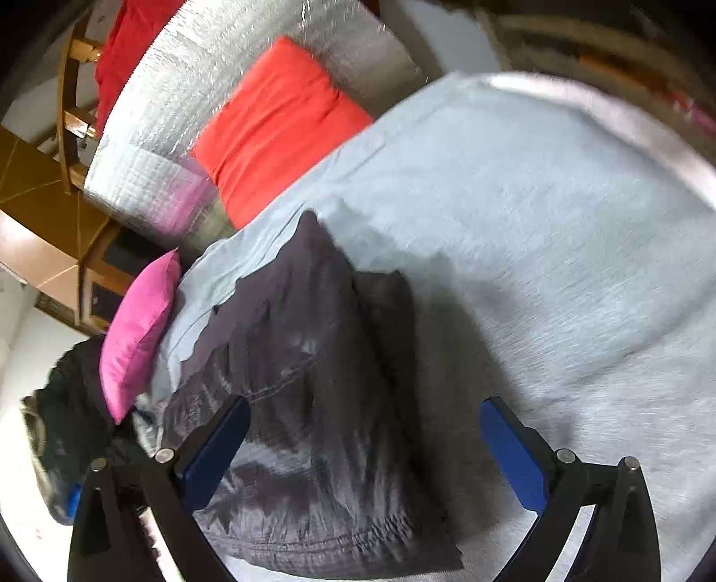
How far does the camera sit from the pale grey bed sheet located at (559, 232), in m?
0.137
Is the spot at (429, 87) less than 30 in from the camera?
yes
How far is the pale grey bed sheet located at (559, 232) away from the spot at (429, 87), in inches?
14.3
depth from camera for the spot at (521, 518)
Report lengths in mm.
91
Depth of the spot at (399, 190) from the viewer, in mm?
264
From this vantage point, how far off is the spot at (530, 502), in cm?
5.8
